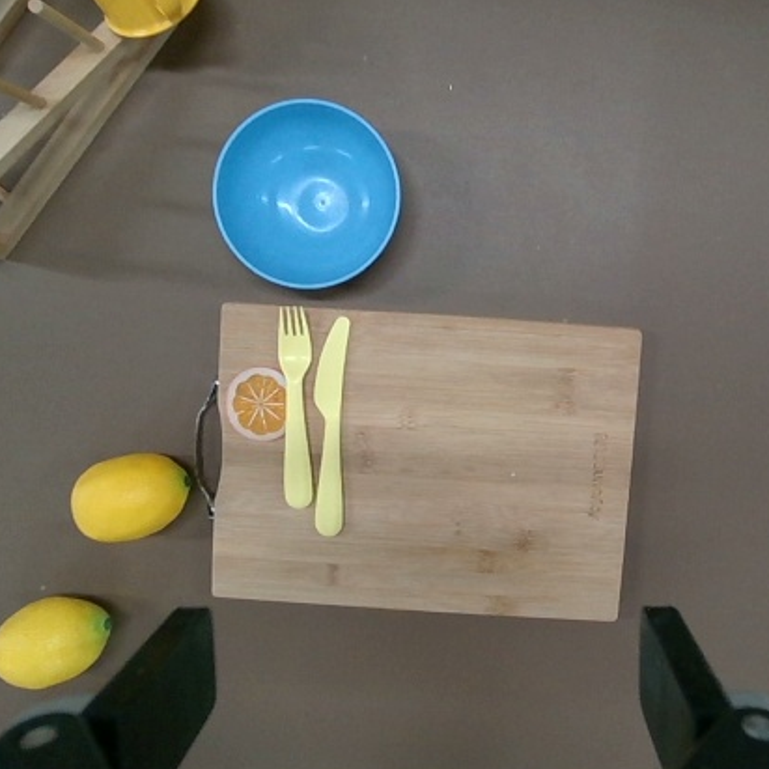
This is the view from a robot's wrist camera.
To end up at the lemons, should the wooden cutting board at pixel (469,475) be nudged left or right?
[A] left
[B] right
A
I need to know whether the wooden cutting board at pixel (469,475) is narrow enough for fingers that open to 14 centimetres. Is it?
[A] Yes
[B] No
B
